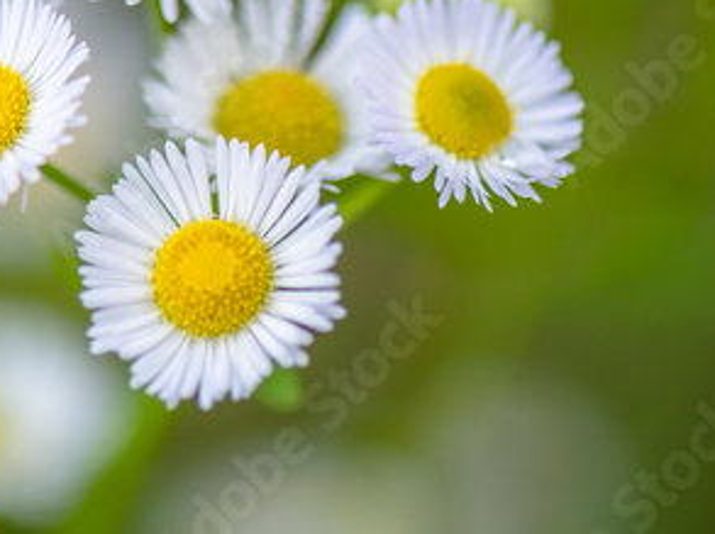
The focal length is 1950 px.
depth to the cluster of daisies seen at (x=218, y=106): 118 mm
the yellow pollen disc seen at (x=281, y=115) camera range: 117 mm
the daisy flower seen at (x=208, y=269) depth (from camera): 106 mm
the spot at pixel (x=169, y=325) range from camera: 106 mm
